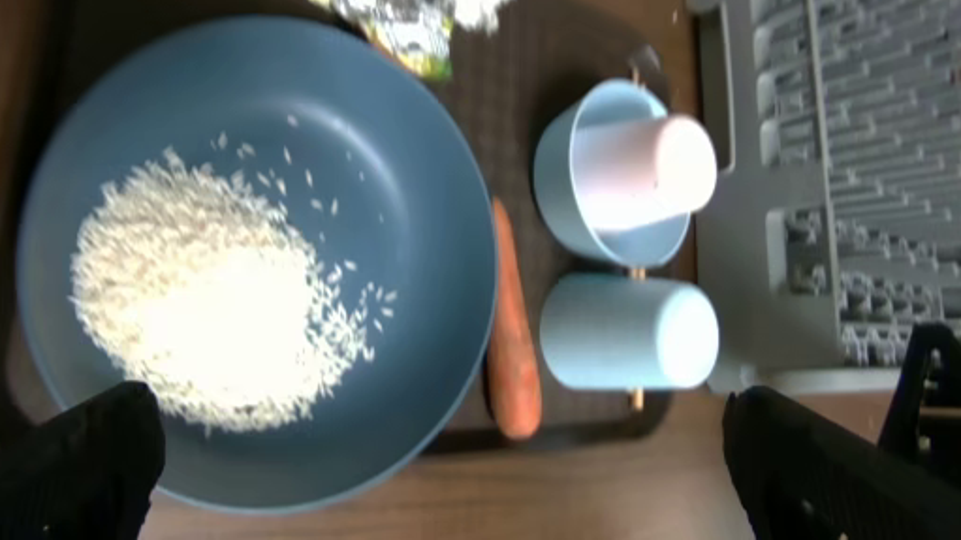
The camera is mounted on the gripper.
Next target the dark-blue bowl located at column 239, row 72: what gripper-frame move gets the fingertips there? Answer in cm. 9.1 centimeters to the left, 0.4 centimeters up and 20.3 centimeters forward to reach the dark-blue bowl located at column 239, row 72.
Tell me the sideways offset of the light-blue bowl located at column 640, row 247 relative to the end effector. Answer in cm. Around 12.7 centimeters to the right.
How far does the hand need to go straight ahead to be even with the light-blue bowl located at column 640, row 247? Answer in cm. Approx. 26.6 centimeters.
